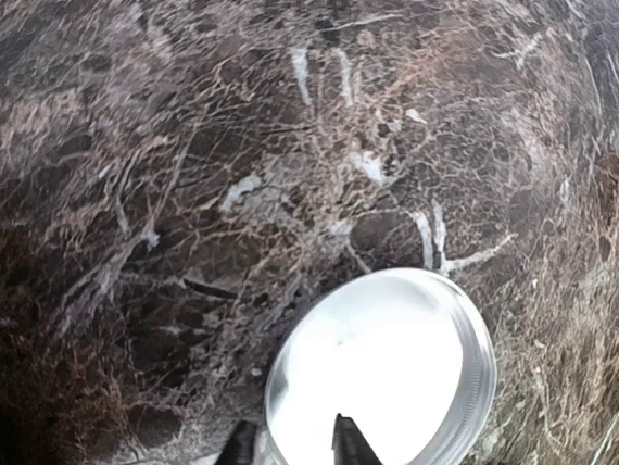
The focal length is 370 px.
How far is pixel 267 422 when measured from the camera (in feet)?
0.368

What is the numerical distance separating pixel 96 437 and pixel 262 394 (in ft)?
0.191

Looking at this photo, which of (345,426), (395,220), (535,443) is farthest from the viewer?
(535,443)

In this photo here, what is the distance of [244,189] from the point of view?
0.378 ft

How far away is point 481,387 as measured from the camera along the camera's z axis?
5.39 inches

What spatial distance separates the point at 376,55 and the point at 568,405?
0.210 meters

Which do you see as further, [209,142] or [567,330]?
[567,330]

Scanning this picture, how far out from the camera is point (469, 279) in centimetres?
14.0

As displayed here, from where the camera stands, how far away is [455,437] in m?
0.131

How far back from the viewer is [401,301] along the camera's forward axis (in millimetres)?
126

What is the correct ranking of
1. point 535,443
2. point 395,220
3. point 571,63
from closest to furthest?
point 395,220, point 535,443, point 571,63

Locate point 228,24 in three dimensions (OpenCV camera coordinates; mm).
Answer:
(-28, -74, 116)

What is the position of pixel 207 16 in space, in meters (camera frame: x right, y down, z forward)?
(-0.035, -0.077, 0.114)

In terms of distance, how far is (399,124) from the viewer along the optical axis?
0.441ft

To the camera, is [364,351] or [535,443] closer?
[364,351]

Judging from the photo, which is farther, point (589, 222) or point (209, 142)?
point (589, 222)

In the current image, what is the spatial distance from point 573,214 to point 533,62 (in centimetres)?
8.6

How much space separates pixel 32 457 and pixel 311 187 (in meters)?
0.137

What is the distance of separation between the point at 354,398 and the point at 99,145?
119 mm

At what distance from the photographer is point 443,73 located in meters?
0.144

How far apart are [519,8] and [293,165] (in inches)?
7.05

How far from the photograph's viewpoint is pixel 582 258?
6.66 inches

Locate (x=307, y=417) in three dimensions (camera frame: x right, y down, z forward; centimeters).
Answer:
(0.0, 6.3, 11.6)
